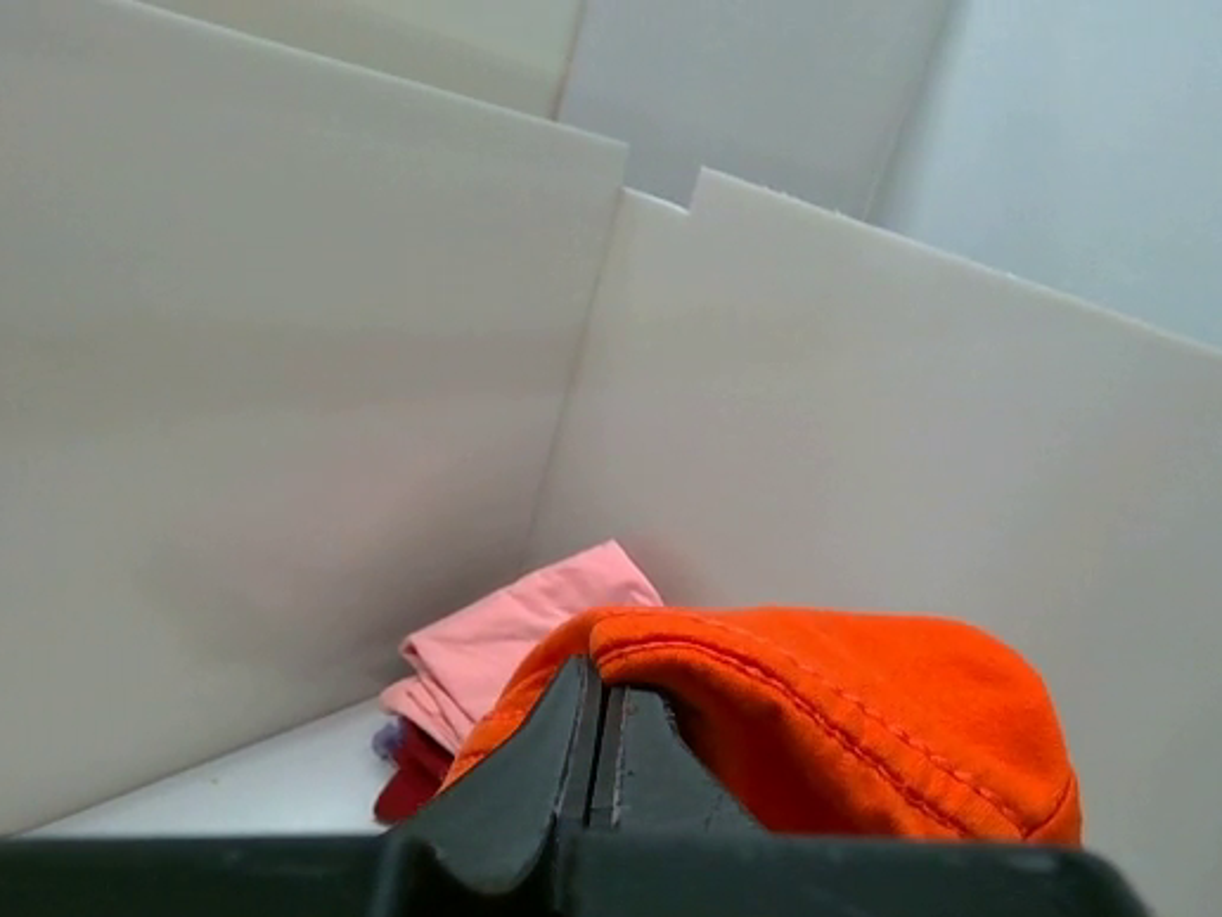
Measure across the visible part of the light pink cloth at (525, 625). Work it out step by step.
Physical size ≈ 25.4 cm
Opposite edges: (402, 715), (624, 553)
Size in the image = √((624 − 402)² + (715 − 553)²) = 275 px
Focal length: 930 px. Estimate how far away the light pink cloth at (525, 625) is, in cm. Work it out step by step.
Distance = focal length × physical size / size in the image = 930 × 25.4 / 275 = 85.9 cm
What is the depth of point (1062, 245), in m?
1.232
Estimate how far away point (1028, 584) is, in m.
0.712
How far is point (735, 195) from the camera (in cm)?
77.1
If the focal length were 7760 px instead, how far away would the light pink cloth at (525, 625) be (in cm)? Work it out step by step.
Distance = focal length × physical size / size in the image = 7760 × 25.4 / 275 = 716.7 cm
